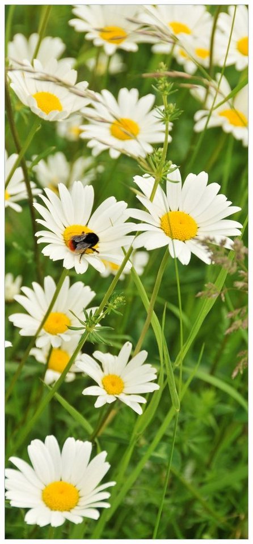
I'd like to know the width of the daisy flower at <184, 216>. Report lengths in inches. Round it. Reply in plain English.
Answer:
About 2 inches.
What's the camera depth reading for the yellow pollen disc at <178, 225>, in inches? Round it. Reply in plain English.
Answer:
Close to 16 inches.
